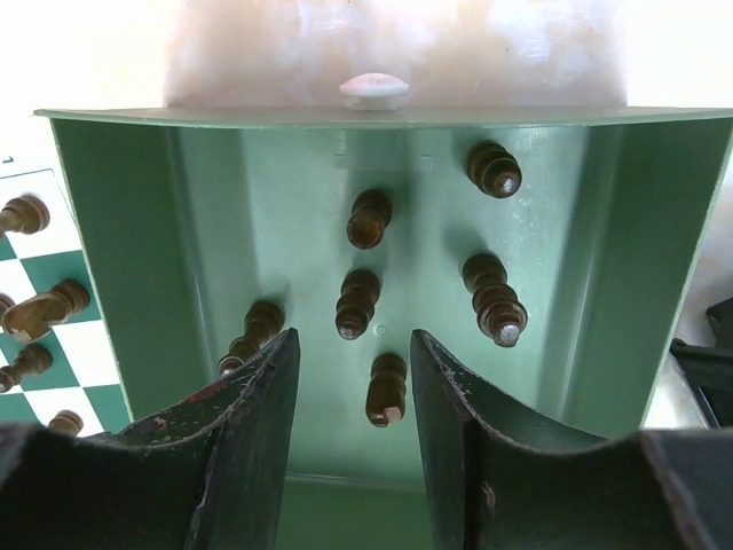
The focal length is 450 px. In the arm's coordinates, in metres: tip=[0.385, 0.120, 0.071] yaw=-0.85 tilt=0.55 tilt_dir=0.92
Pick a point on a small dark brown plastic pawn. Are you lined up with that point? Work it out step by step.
Small dark brown plastic pawn: at (360, 289)
Where the gripper would land: (360, 319)
Offset right in the image ≈ -0.003 m
Offset up in the image ≈ 0.004 m
Image right, in the arm's axes = (cos(yaw), sin(yaw)) = (cos(-0.85), sin(-0.85)) = (0.660, -0.751)
Image up, in the arm's axes = (-sin(yaw), cos(yaw)) = (0.751, 0.660)
Move = offset right * image right + offset up * image up = -0.003 * (0.660, -0.751) + 0.004 * (0.751, 0.660) = (0.001, 0.005) m
New position = tip + move = (0.385, 0.120) + (0.001, 0.005) = (0.386, 0.125) m
Distance to move = sqrt(0.001^2 + 0.005^2) = 0.005 m
Lined up (within 0.02 m)? 0.005 < 0.02, so yes
